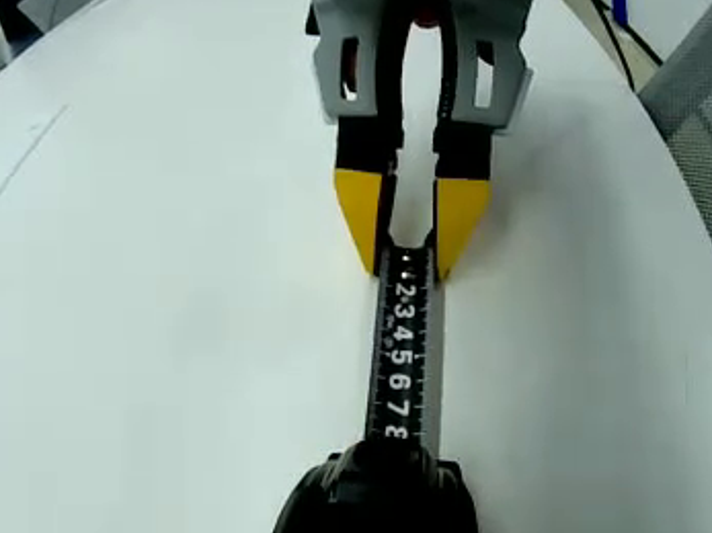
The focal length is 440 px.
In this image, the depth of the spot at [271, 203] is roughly 0.244 m.
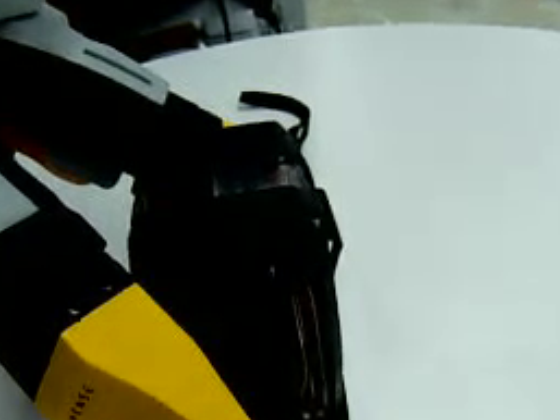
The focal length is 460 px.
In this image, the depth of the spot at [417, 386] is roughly 0.145 m.
